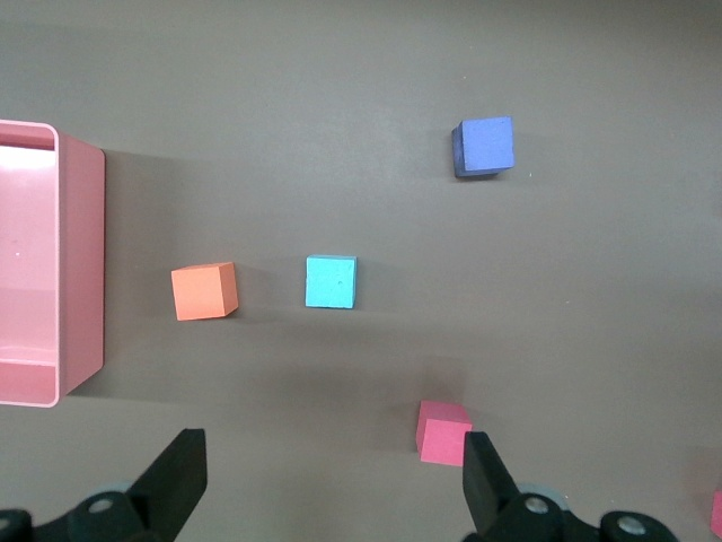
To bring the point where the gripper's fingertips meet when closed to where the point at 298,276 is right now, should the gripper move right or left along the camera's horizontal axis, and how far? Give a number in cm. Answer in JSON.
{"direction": "left", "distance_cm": 7.9}

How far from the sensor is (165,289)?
0.592 meters

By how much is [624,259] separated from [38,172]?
790 mm

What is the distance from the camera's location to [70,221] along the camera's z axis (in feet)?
1.634

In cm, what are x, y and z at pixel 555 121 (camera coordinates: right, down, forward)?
(24.9, -20.1, 56.6)

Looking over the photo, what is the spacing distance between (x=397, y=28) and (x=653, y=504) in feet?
2.465

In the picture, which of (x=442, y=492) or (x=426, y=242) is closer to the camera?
(x=426, y=242)

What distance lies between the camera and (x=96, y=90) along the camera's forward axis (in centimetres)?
56.1

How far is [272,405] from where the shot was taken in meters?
0.612

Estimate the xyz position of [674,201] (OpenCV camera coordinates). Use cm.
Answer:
(41.3, -9.9, 57.9)

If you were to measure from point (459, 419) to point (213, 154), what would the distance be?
0.470 meters

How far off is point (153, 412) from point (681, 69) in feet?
2.768

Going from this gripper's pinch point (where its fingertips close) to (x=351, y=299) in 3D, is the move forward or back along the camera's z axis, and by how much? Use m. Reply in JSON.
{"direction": "forward", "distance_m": 0.369}

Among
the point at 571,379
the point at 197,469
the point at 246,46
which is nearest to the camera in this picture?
the point at 197,469

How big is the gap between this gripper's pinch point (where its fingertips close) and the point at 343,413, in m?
0.468

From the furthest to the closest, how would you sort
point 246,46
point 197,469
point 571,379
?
point 571,379, point 246,46, point 197,469

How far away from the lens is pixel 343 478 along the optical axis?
625mm

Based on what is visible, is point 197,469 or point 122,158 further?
point 122,158

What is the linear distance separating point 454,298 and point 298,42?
39.0 cm

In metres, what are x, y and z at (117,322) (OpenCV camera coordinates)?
(-0.339, 0.064, 0.598)

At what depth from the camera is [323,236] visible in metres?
0.584

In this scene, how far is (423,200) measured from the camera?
0.579 metres

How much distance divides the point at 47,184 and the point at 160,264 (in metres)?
0.179

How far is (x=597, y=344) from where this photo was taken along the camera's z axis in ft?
1.974

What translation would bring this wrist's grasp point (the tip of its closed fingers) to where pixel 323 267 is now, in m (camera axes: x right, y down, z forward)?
(-0.039, -0.073, 0.364)

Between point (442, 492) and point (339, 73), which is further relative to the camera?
point (442, 492)

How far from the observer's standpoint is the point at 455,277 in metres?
0.591
